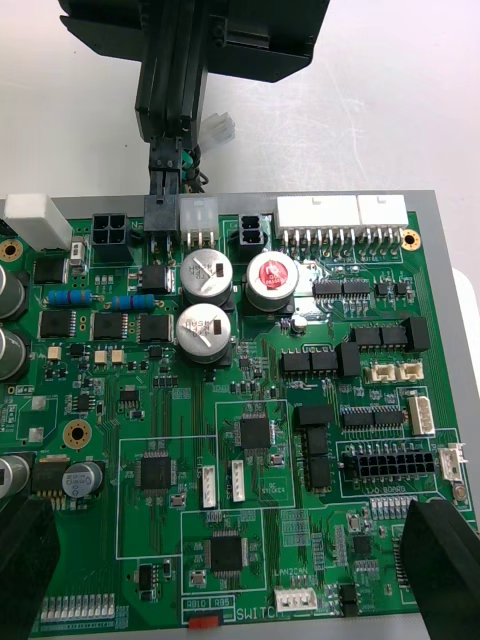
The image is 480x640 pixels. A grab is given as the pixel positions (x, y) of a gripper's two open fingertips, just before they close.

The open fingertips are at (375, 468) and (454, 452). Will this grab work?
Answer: No

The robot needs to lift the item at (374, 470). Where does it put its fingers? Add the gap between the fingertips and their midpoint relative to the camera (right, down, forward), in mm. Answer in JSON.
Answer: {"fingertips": [[378, 417], [392, 512]], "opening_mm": 30, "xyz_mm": [50, 47, 129]}

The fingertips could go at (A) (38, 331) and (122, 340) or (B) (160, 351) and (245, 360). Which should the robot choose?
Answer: B

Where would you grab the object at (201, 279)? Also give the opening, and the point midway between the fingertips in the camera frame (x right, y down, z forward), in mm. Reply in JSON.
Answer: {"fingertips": [[190, 231], [226, 405]], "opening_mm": 65, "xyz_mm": [-10, -3, 139]}

